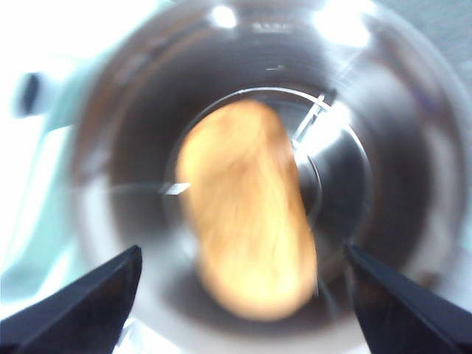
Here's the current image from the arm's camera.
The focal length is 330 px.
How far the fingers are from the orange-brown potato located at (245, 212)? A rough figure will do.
2 cm.
